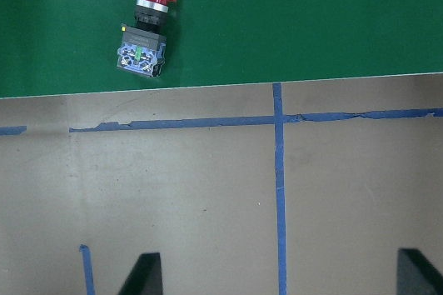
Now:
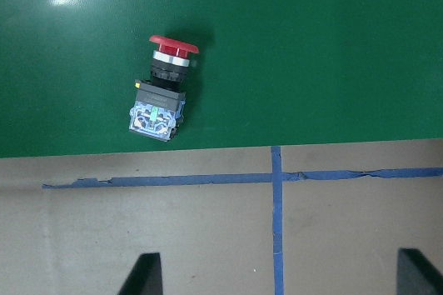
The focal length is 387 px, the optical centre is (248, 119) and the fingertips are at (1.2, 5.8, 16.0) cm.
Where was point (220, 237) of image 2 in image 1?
[228, 173]
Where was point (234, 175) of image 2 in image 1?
[240, 118]
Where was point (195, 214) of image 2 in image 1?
[205, 153]
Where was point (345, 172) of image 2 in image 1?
[339, 113]
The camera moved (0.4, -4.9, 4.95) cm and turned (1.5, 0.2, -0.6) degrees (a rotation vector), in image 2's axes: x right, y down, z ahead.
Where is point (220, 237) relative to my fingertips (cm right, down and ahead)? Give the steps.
Same point in image 1: (228, 173)
Lens distortion: small
Without the rotation = (228, 173) rotated by (-1.5, -0.2, 0.6) degrees = (226, 183)
Shift in y = 183 - 237 = -54 px
Pixels from centre = 183 - 119 = 64 px
Depth = (focal length * move down - pixels from centre * move ahead) / shift = (387 * (-4.9) - 64 * 4.95) / (-54) = (-1896.3 - 316.8) / (-54) = -2213.1 / (-54) = 41.0 cm
Right of the camera = (x - centre x) * depth / focal length = (220 - 248) * 41.0 / 387 = -3.0 cm
Down from the camera = (y - centre y) * depth / focal length = (237 - 119) * 41.0 / 387 = 12.5 cm
From the fingertips = (right, down, depth) - fingertips = (-3.0, 12.5, 41.0) - (1.2, 5.8, 16.0) = (-4.2, 6.7, 25.0) cm
Is that point where the fingertips would close? no
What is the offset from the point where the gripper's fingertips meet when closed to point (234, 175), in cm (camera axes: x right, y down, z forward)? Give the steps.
Same point in image 1: (240, 118)
Lens distortion: small
Without the rotation = (240, 118) rotated by (-1.5, -0.2, 0.6) degrees = (239, 128)
Shift in y = 128 - 175 = -47 px
Pixels from centre = 128 - 119 = 9 px
Depth = (focal length * move down - pixels from centre * move ahead) / shift = (387 * (-4.9) - 9 * 4.95) / (-47) = (-1896.3 - 44.55) / (-47) = -1940.85 / (-47) = 41.3 cm
Right of the camera = (x - centre x) * depth / focal length = (234 - 248) * 41.3 / 387 = -1.5 cm
Down from the camera = (y - centre y) * depth / focal length = (175 - 119) * 41.3 / 387 = 6.0 cm
From the fingertips = (right, down, depth) - fingertips = (-1.5, 6.0, 41.3) - (1.2, 5.8, 16.0) = (-2.7, 0.2, 25.3) cm
Is that point where the fingertips would close? no
